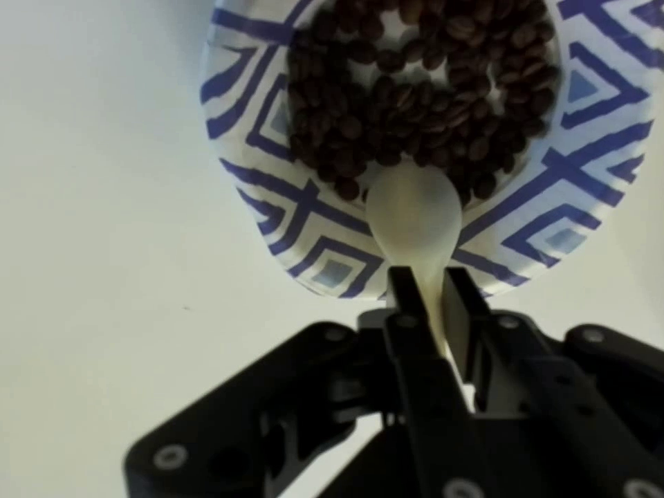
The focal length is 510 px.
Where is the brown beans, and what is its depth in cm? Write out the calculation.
Location: (413, 118)
Edge pixels: (288, 102), (554, 102)
Apparent size = 554 − 288 = 266 px
Actual size ≈ 9.4 cm
Distance = focal length × actual size / apparent size = 510 × 9.4 / 266 = 18.0 cm
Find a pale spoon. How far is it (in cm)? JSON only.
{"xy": [413, 215], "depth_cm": 17.9}
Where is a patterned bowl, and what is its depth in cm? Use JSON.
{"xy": [600, 137], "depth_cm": 17.3}
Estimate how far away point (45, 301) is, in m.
0.221
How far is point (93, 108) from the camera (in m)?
0.183
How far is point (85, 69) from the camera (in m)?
0.177
